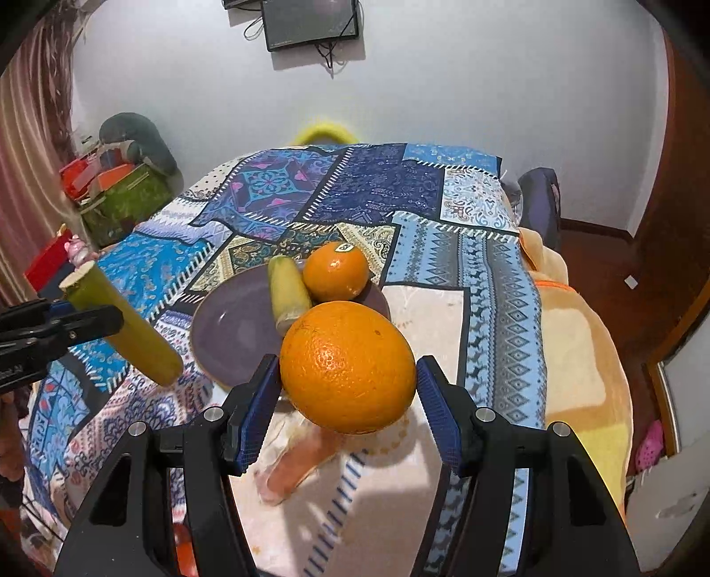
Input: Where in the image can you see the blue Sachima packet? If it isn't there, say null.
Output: null
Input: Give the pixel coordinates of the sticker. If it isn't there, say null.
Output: (344, 248)
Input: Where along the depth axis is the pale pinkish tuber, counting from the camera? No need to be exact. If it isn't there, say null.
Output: 16cm
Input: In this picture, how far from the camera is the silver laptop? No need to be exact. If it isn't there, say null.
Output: null
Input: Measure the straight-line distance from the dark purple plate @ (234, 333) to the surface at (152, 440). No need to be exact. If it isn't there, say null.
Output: 20cm
